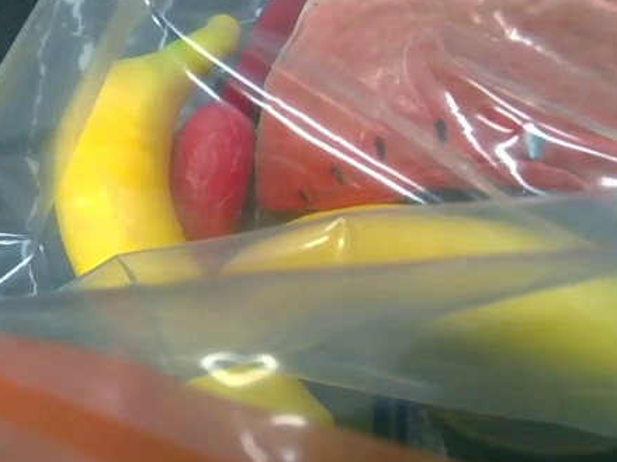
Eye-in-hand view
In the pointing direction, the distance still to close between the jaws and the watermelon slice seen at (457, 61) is 0.08 m.
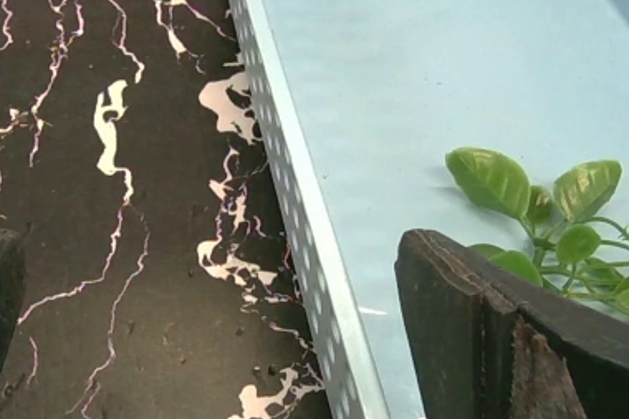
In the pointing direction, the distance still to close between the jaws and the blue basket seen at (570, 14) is 0.18 m.
